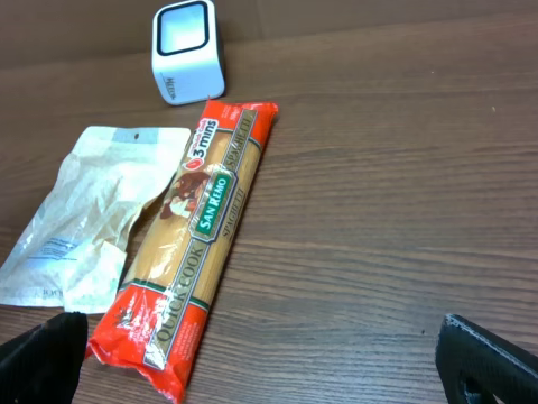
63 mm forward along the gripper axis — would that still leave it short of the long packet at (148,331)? yes
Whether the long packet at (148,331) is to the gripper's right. no
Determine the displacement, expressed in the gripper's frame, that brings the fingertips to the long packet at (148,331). 82 mm to the left, 125 mm down, 128 mm forward
